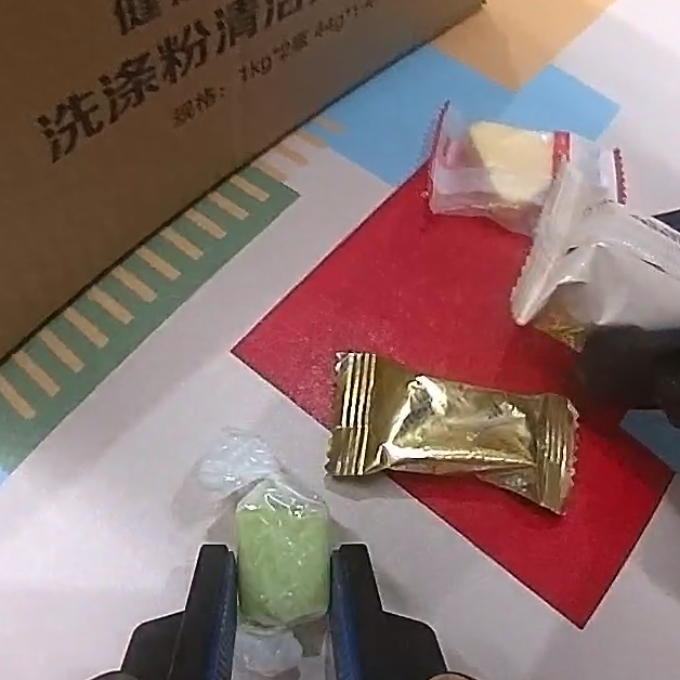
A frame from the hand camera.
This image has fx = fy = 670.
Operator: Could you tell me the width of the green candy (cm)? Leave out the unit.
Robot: 1.7
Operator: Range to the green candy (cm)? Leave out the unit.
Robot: 11.8
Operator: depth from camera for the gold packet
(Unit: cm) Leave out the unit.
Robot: 14.2
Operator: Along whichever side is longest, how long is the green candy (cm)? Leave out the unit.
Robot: 2.7
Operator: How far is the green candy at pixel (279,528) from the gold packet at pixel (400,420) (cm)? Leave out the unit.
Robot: 4.0
